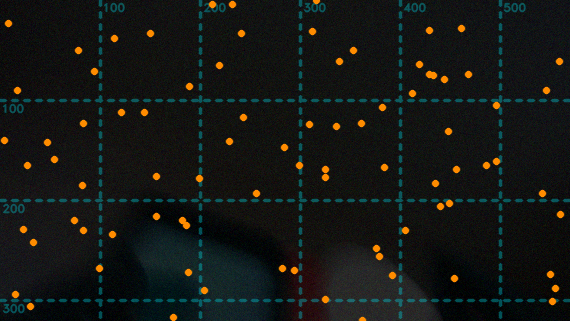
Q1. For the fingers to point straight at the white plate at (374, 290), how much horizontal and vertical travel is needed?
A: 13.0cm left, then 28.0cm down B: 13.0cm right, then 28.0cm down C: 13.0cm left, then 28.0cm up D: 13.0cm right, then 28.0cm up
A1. B

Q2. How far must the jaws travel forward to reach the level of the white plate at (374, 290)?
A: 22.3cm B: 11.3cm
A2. A

